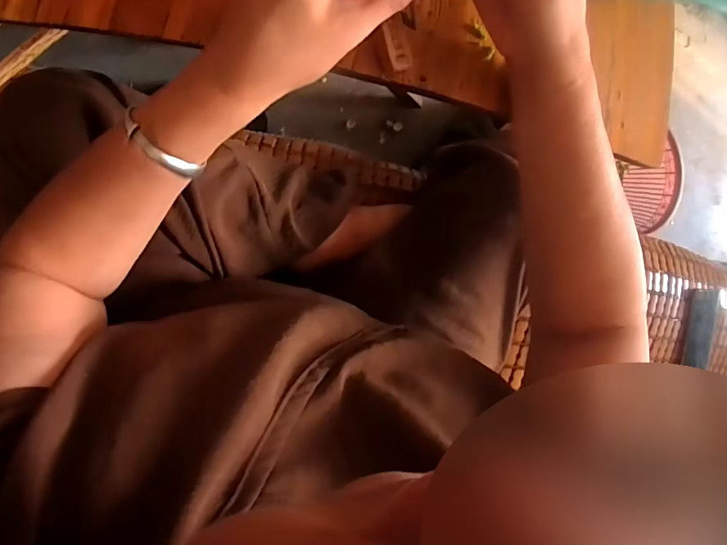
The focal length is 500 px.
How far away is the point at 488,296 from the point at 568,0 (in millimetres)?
310

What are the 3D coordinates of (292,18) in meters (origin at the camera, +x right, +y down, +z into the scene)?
(-0.035, -0.129, 0.231)

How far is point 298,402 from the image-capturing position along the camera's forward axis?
278 mm

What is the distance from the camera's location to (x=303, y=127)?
3.062 feet

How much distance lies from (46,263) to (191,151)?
0.124 metres

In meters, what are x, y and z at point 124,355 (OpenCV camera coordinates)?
(-0.133, 0.049, 0.257)

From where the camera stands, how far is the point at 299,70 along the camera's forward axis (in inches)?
9.83

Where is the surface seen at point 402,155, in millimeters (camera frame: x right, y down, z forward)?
(77, -228, 965)

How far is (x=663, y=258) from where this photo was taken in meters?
0.671

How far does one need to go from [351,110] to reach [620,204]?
729 mm

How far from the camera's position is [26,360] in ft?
0.747

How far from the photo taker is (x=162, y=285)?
0.453m

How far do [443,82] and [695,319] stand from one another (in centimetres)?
63.7

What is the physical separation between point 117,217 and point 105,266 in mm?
50

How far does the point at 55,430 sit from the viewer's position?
0.637ft

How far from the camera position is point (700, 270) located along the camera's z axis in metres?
0.701

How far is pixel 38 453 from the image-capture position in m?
0.179
